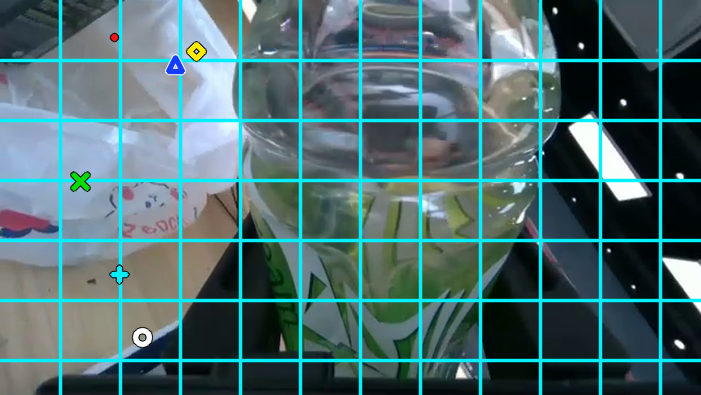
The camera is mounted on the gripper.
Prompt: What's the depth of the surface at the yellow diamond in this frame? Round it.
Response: 37 centimetres

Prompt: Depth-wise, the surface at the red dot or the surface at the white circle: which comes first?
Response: the surface at the white circle

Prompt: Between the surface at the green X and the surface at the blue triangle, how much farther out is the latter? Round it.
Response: 20 centimetres

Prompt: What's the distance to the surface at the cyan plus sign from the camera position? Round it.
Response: 26 centimetres

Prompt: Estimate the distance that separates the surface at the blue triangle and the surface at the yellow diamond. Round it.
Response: 3 centimetres

